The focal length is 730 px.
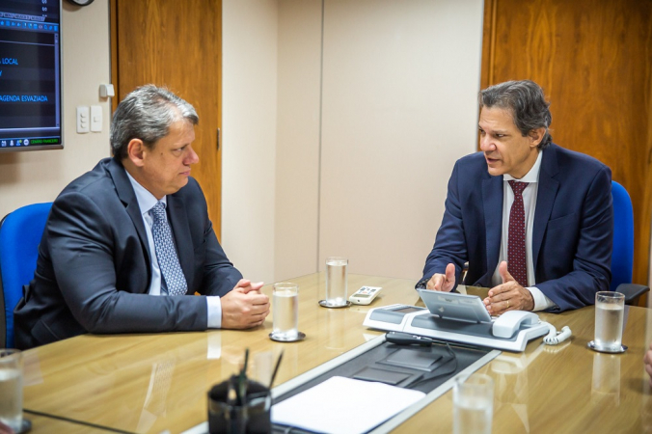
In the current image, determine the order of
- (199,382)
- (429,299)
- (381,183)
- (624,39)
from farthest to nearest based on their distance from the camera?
1. (381,183)
2. (624,39)
3. (429,299)
4. (199,382)

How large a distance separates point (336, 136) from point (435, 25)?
0.93 m

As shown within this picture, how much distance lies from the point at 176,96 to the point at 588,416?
151cm

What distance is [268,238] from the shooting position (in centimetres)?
498

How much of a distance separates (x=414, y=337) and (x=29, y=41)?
2089 millimetres

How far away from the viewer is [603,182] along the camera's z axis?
2.61m

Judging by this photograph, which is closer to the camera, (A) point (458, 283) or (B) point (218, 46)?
(A) point (458, 283)

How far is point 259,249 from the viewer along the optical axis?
4895 millimetres

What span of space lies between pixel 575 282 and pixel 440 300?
63 centimetres

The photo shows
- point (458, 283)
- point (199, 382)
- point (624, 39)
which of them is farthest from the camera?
point (624, 39)

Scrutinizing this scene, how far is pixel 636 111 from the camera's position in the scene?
3.90 meters

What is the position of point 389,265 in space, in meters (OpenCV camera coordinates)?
(0.40, 0.31, 4.64)

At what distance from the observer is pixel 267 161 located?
16.0 feet

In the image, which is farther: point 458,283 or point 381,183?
point 381,183

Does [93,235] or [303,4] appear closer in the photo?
[93,235]

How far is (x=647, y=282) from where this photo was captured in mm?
3969

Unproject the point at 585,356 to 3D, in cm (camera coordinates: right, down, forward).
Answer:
(62, 33, 175)

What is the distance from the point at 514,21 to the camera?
4.10 m

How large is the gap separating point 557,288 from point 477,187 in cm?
67

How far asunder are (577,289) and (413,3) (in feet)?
8.59

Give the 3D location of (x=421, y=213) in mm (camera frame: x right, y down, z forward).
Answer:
(580, -21, 4484)

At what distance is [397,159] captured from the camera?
14.8 ft

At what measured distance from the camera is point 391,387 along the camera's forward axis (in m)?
1.51
